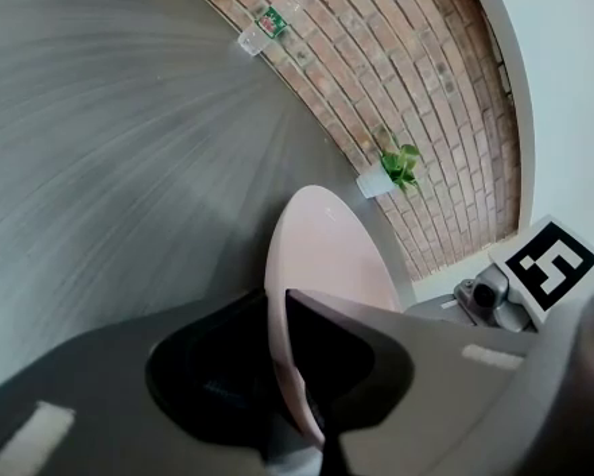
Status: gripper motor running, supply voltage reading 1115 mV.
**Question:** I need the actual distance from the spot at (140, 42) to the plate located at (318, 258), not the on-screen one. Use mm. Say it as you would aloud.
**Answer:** two hundred seventy-one millimetres

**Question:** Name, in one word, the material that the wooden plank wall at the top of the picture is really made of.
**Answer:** Brick

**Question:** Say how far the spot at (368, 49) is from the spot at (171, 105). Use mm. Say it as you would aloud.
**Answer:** six hundred twenty-four millimetres

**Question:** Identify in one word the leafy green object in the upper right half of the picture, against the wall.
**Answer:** Plant

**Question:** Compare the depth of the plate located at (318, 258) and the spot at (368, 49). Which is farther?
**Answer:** the spot at (368, 49)

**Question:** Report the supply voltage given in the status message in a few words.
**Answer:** 1115 mV

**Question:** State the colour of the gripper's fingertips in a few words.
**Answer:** Black

